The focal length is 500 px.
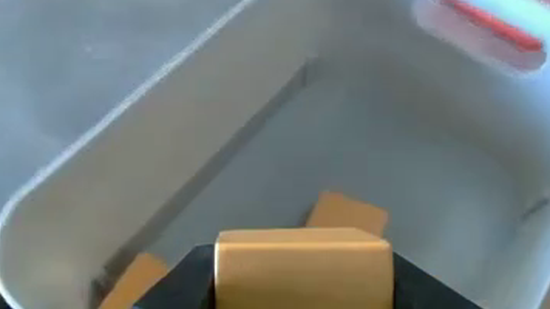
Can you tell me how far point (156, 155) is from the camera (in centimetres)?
18.7

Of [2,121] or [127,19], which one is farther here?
[127,19]

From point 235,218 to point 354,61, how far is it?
0.101m

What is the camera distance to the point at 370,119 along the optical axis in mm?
260

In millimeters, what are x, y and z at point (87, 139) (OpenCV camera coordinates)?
(-57, -4, 150)

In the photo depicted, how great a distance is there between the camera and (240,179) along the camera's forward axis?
9.27 inches

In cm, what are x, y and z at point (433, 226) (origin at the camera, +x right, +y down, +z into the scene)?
(7.2, 3.3, 23.1)

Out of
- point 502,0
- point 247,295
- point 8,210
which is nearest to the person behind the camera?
point 247,295

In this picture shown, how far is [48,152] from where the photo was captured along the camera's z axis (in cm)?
124.5

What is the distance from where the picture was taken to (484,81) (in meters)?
0.226

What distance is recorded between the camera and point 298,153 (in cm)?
24.7

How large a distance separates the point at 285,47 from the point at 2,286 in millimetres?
155

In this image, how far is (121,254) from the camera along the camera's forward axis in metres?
0.199

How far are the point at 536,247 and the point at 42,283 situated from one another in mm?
181

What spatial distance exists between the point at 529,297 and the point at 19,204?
0.161 metres

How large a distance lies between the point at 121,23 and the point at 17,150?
0.520m

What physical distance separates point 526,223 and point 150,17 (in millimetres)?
1488

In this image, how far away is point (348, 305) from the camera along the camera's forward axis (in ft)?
0.267

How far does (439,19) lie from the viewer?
0.222 meters

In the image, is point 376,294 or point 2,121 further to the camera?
point 2,121

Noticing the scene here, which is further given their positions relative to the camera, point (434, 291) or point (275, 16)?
point (275, 16)

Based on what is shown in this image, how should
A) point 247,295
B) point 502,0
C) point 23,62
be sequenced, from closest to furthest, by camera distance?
1. point 247,295
2. point 502,0
3. point 23,62

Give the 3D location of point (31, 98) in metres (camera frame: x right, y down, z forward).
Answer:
(-0.670, -0.155, 1.348)
